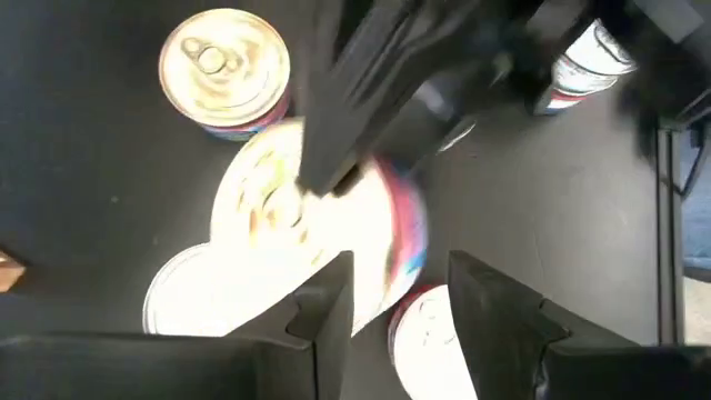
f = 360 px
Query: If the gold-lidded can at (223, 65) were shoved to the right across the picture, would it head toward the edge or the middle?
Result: the middle
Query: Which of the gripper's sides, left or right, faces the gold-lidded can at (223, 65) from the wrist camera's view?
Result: left
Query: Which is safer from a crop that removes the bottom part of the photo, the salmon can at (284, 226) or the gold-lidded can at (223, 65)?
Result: the gold-lidded can
